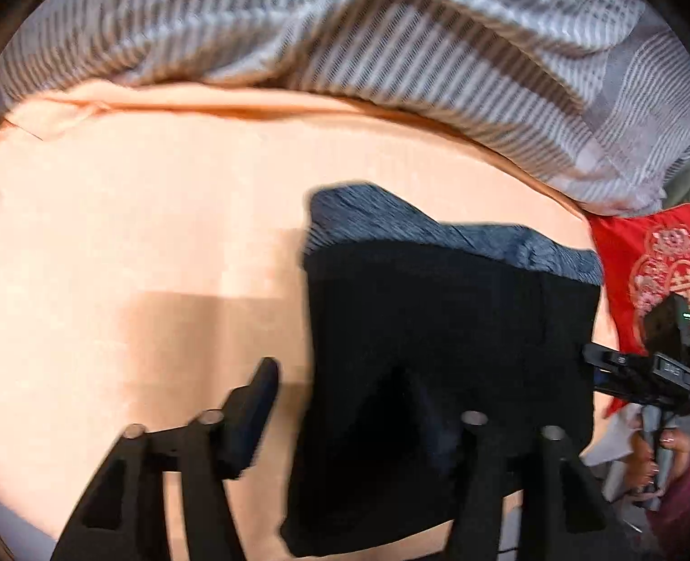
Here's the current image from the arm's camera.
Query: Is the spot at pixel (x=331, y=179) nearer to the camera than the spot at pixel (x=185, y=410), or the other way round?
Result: spot at pixel (x=185, y=410)
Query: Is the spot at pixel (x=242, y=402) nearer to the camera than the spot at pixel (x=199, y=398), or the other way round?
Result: spot at pixel (x=242, y=402)
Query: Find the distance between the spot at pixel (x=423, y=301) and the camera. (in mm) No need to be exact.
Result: 163
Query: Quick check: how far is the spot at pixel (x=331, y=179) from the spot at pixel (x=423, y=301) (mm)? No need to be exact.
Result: 122
